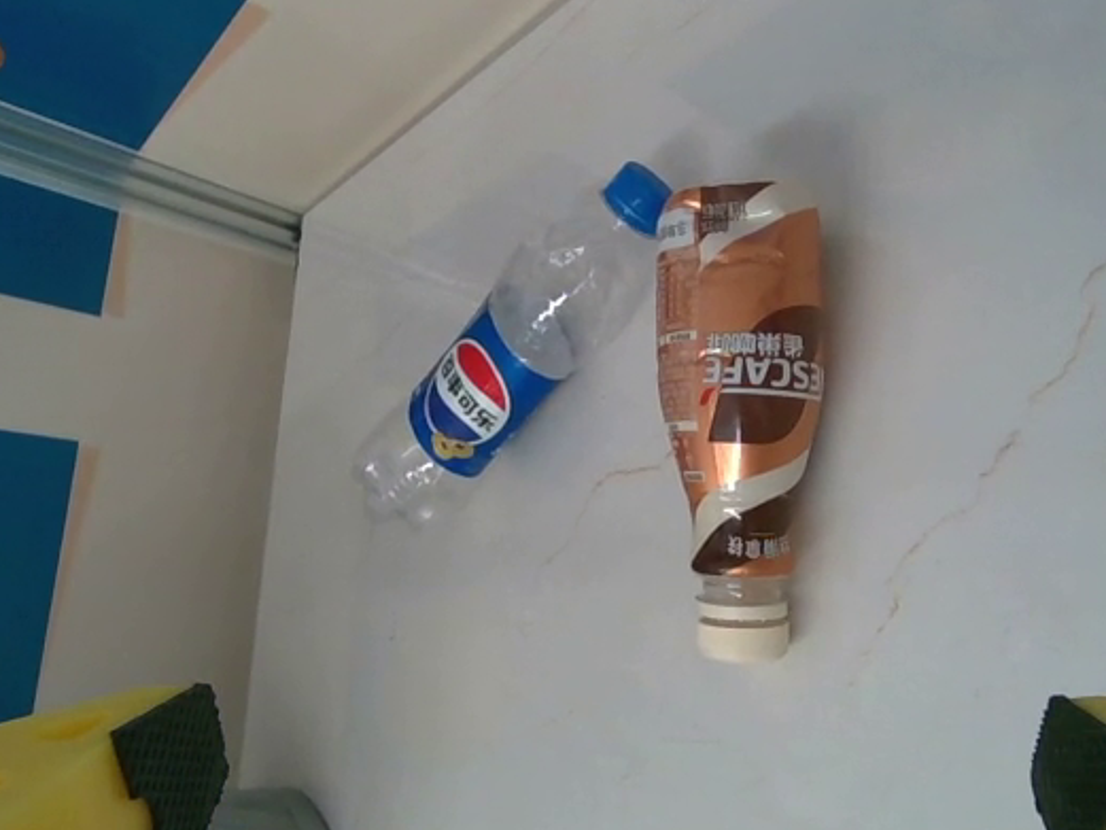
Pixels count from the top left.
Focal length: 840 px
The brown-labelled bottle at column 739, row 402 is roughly 5cm across.
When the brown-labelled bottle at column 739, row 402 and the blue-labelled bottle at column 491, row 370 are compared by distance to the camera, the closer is the brown-labelled bottle.
